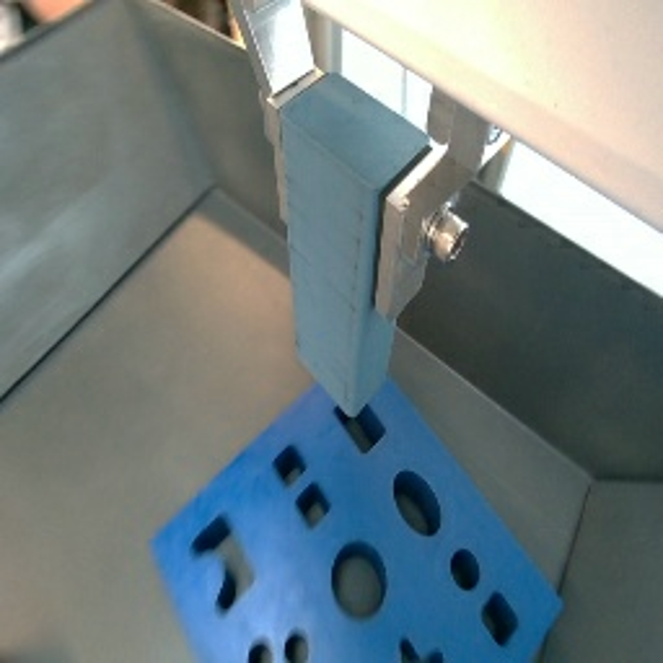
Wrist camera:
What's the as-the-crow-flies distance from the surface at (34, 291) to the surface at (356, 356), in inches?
17.3 inches
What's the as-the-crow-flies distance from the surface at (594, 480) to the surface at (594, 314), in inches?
5.7 inches
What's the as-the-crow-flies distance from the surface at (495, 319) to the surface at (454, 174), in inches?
11.9 inches
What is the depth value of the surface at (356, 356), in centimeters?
15.2 centimeters
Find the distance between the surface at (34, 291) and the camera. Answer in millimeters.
439 millimeters
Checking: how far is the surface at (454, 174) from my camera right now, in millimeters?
102 millimeters
